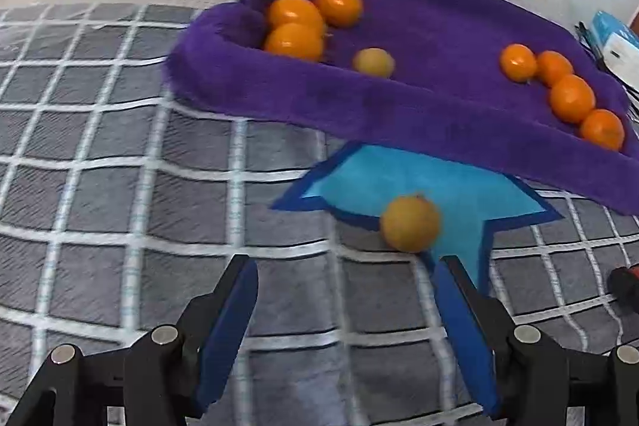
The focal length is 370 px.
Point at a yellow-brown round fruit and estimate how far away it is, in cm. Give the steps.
Pixel: (410, 221)
Endpoints: (380, 223), (440, 223)
Size in the image = 440 - 380 = 60 px
True size ≈ 2.7 cm
Depth = focal length · true size / size in the image = 370 · 2.7 / 60 = 16.7 cm
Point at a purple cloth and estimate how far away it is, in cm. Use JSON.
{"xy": [447, 102], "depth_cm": 18.5}
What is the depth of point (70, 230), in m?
0.12
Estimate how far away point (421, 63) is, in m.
0.26
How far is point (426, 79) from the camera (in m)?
0.25
